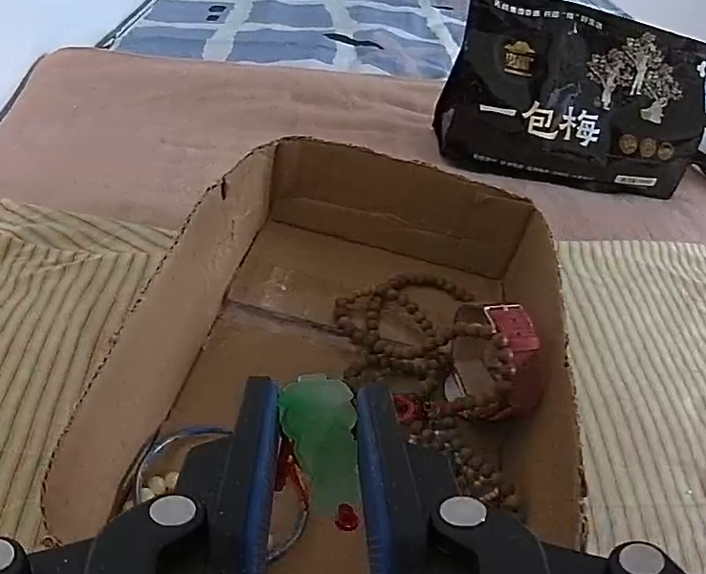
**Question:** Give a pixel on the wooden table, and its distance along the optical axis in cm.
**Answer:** There isn't a wooden table in this view.

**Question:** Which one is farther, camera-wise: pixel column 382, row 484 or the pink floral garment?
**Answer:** This image doesn't seem to have a pink floral garment in it.

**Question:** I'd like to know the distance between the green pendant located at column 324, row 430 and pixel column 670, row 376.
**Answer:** 28.6 centimeters.

